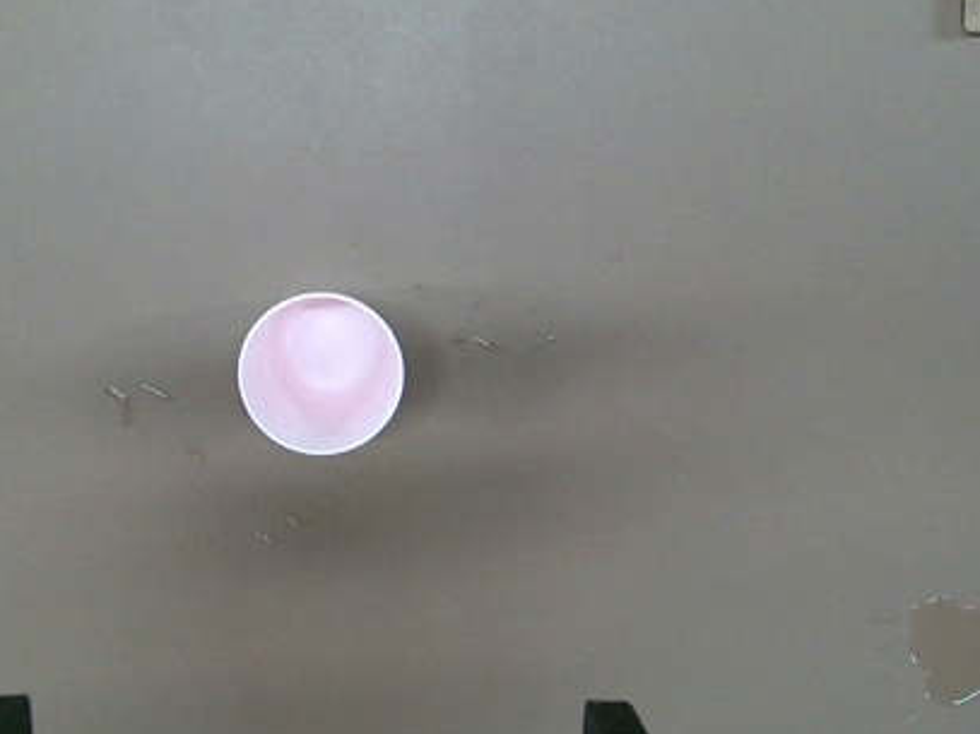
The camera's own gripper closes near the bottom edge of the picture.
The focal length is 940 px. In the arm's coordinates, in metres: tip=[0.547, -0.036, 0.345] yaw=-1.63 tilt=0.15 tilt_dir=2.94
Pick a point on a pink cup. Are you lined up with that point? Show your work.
Pink cup: at (323, 369)
Where the gripper would land: (365, 334)
Gap right in the image ≈ -0.023 m
Gap up in the image ≈ -0.020 m
Image right, in the arm's axes = (cos(yaw), sin(yaw)) = (cos(-1.63), sin(-1.63)) = (-0.059, -0.998)
Image up, in the arm's axes = (-sin(yaw), cos(yaw)) = (0.998, -0.059)
Move = gap right × image right + gap up × image up = -0.023 × (-0.059, -0.998) + (-0.020) × (0.998, -0.059) = (-0.019, 0.024) m
New position = tip + move = (0.547, -0.036) + (-0.019, 0.024) = (0.528, -0.012) m
Length of the move = √((-0.019)² + 0.024²) = 0.031 m
Lined up (within 0.02 m)? 0.031 ≥ 0.02, so no
